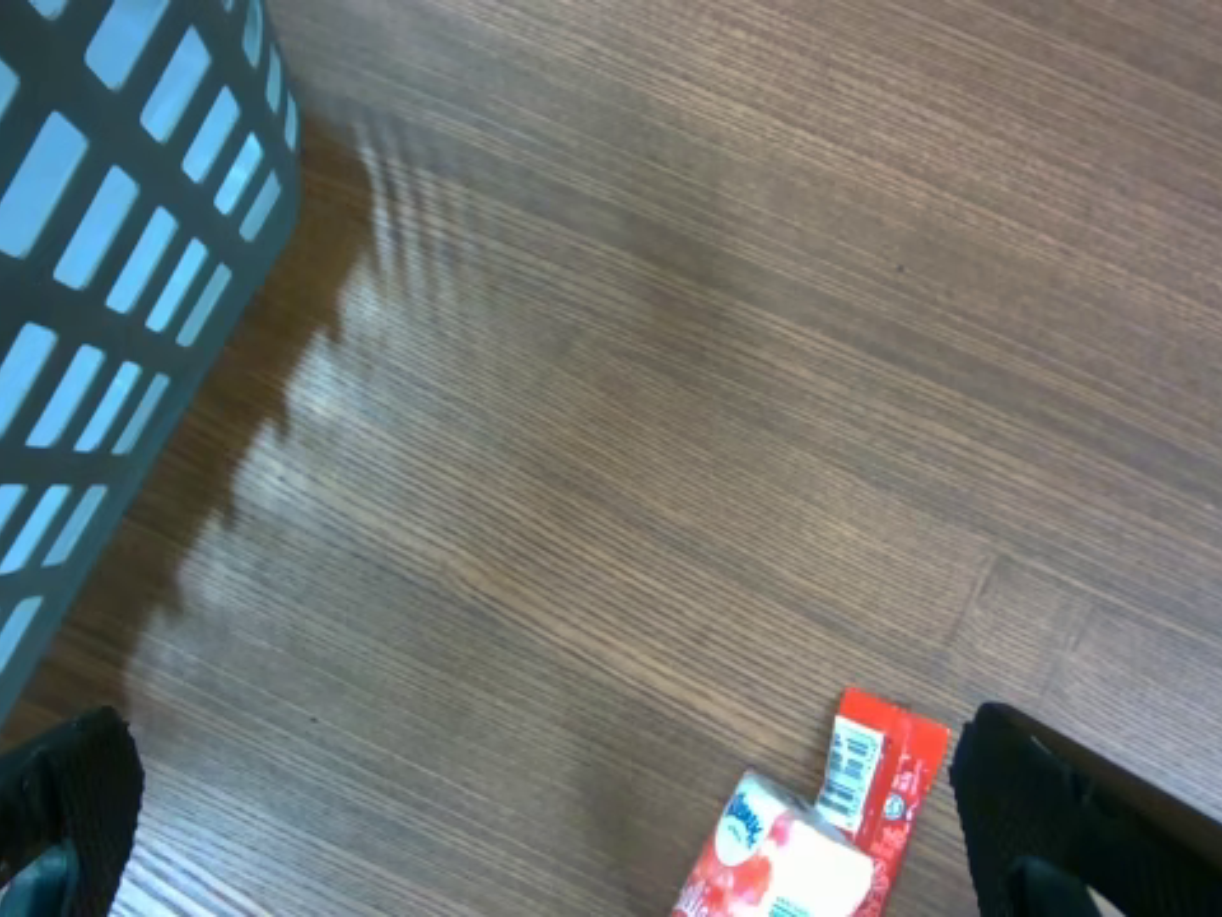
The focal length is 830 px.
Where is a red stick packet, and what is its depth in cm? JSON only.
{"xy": [887, 755], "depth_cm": 27.0}
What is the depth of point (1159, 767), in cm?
27.4
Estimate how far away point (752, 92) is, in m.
0.30
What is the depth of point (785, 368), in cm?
29.0
